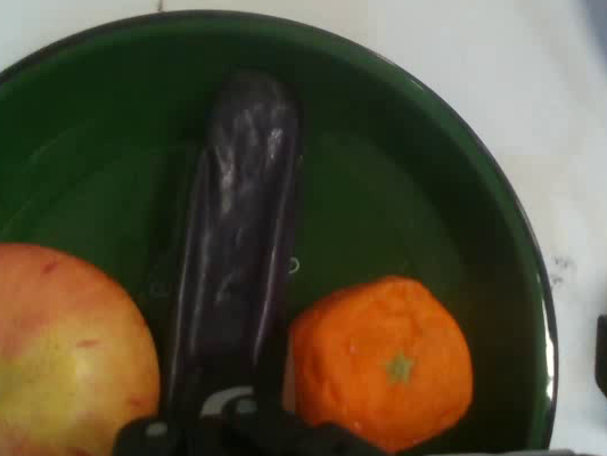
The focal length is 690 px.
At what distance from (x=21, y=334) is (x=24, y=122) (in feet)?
0.307

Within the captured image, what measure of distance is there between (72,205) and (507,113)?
17.1 cm

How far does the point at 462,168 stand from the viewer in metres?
0.241

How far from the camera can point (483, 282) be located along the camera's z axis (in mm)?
242

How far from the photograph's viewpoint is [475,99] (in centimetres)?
27.7

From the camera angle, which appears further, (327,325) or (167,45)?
(167,45)

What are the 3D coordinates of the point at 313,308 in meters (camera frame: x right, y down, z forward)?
(0.003, 0.026, 0.219)

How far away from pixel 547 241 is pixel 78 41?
0.608ft

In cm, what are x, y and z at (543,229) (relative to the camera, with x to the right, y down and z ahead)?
(9.3, 0.1, 26.7)

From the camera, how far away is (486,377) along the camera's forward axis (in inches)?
9.31

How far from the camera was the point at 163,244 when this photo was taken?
24.8 cm

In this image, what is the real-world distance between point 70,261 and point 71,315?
0.058 feet

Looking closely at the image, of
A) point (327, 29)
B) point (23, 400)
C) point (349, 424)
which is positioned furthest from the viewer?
point (327, 29)

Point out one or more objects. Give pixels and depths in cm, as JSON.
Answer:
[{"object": "green bowl", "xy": [427, 182], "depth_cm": 25.0}, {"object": "orange", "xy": [382, 361], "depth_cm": 19.8}, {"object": "eggplant", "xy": [234, 239], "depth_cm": 21.5}, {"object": "apple", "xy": [40, 365], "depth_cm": 16.8}]

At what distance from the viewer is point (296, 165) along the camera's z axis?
0.751ft

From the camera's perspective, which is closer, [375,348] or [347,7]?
[375,348]

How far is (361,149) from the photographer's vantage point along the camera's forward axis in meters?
0.257

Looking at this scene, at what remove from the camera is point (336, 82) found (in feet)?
0.815
